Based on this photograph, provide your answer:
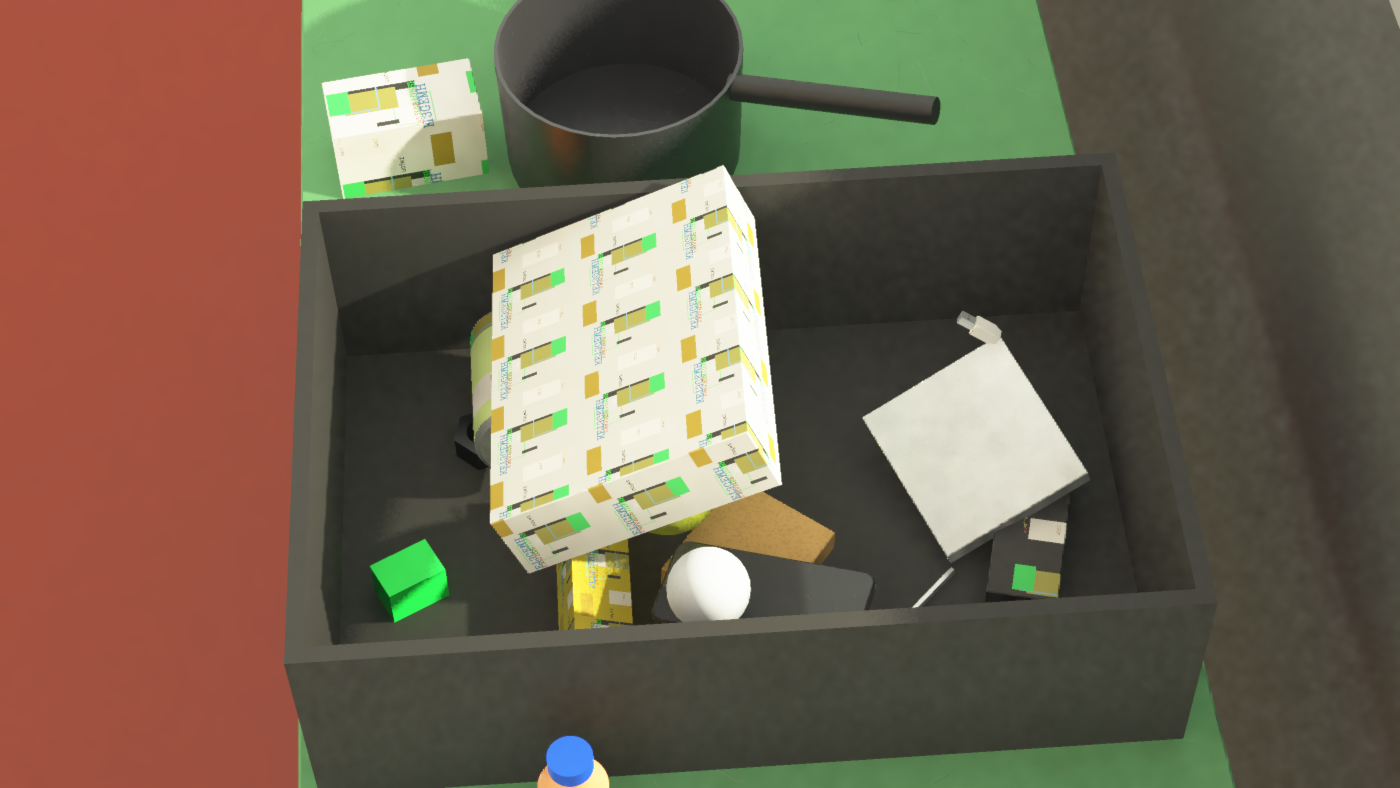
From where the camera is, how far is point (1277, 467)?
2034 millimetres

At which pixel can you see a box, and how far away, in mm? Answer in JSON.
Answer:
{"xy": [406, 128], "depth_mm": 2073}

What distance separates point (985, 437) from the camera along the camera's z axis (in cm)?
188.4

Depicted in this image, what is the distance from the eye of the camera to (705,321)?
1.756 m

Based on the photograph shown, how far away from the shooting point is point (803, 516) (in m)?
1.829

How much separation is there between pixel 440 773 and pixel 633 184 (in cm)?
45.3

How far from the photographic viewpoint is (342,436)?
1947mm

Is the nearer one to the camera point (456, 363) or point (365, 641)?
point (365, 641)

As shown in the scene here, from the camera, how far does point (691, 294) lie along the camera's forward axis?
1.781 meters

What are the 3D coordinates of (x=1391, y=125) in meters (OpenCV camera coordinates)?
(0.452, -0.175, 1.683)

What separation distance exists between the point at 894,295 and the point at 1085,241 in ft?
0.500

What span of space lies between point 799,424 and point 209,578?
106.9 cm

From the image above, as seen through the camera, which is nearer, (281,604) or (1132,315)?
(1132,315)

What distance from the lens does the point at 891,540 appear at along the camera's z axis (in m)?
1.896

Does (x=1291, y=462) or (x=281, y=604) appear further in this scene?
(x=281, y=604)

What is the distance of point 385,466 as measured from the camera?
1.946 meters

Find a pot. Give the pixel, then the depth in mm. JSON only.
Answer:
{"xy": [643, 90], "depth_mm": 2186}

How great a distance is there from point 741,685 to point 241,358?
1449 millimetres

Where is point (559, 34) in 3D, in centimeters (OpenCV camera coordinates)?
(-11.8, -30.1, 215.8)
